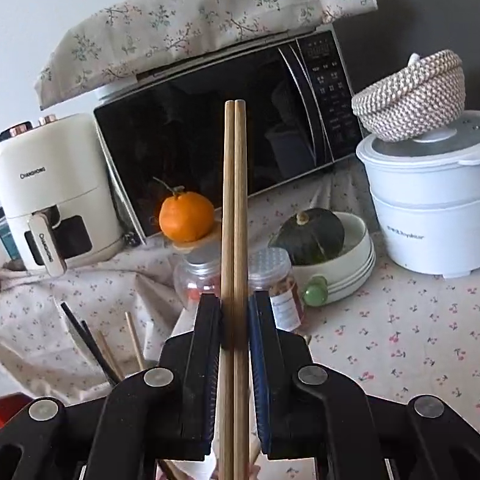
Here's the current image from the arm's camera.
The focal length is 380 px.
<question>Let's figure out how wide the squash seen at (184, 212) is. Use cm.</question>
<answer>It measures about 8.1 centimetres.</answer>
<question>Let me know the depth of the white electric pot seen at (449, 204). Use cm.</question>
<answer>Roughly 40.4 centimetres.</answer>
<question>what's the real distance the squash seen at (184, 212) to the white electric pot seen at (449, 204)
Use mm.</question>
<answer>About 351 millimetres, straight-line.</answer>
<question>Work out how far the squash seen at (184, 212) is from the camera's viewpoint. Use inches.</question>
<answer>Looks like 20.7 inches.</answer>
